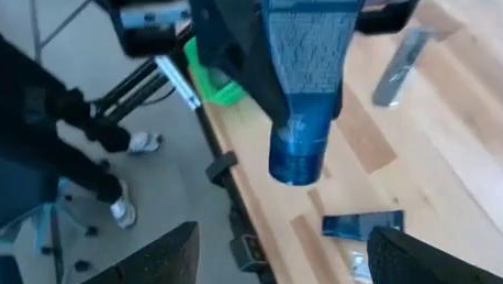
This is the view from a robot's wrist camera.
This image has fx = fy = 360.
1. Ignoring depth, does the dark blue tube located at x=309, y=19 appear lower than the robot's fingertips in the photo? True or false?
false
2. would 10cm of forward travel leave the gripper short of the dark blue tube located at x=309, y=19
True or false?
false
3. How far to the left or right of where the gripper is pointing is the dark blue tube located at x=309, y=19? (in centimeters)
right 1.4
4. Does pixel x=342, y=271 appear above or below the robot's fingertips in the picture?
below
